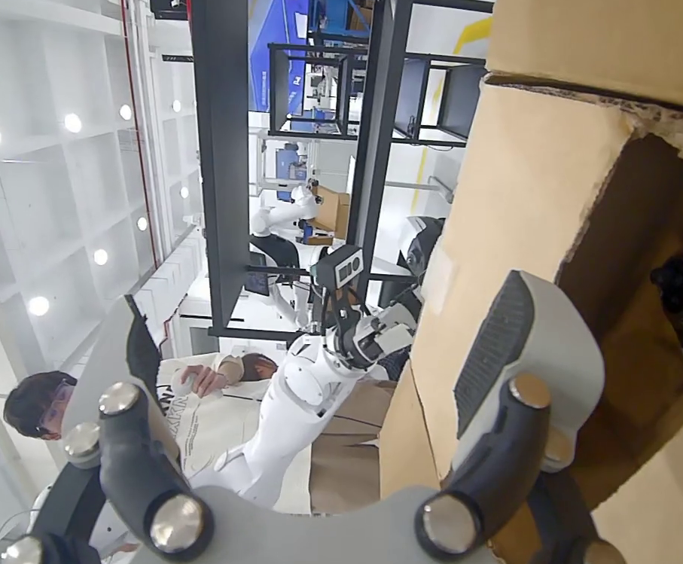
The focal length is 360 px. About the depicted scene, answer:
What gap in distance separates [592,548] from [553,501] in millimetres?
11

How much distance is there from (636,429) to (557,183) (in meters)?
0.221

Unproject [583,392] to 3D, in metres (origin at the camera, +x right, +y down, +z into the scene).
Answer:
(0.050, 0.023, 0.078)

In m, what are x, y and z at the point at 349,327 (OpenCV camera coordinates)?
(0.008, 0.057, 0.455)

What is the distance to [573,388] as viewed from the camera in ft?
0.255

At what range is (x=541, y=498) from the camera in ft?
0.260

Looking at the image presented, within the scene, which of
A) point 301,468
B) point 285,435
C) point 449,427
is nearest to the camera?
point 449,427

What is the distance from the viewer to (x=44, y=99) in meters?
3.766

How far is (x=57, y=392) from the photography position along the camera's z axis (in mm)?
882

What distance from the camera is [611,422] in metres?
0.277

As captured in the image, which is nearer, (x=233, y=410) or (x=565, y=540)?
(x=565, y=540)

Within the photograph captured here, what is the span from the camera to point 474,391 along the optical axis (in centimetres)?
8.7

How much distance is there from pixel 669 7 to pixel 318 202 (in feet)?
5.275

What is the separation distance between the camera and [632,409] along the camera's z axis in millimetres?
266

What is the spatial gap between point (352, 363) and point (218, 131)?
49.1cm

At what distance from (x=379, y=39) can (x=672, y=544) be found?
3.077 ft

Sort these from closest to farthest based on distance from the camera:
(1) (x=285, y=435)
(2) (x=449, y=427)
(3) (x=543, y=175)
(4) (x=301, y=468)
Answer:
(3) (x=543, y=175), (2) (x=449, y=427), (1) (x=285, y=435), (4) (x=301, y=468)

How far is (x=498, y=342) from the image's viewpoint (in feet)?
0.290

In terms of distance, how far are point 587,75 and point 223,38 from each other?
0.712 metres

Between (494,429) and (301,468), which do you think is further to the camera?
(301,468)

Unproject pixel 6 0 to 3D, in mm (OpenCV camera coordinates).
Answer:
(-3348, -2784, 3078)

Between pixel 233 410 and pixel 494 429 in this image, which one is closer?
pixel 494 429

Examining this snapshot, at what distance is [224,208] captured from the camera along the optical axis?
735 millimetres
